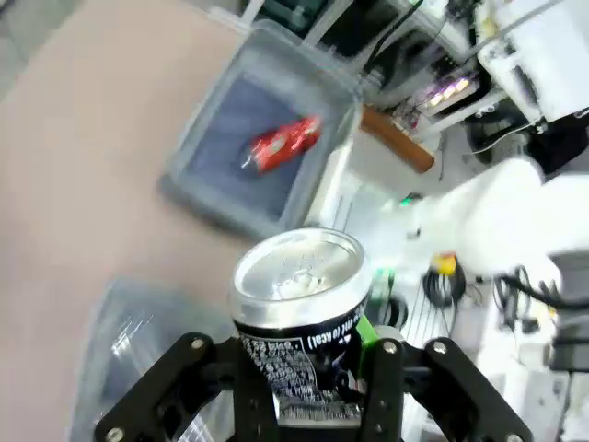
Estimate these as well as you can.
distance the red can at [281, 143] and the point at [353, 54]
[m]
1.293 m
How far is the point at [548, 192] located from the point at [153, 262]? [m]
0.581 m
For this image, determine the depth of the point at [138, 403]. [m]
0.081 m
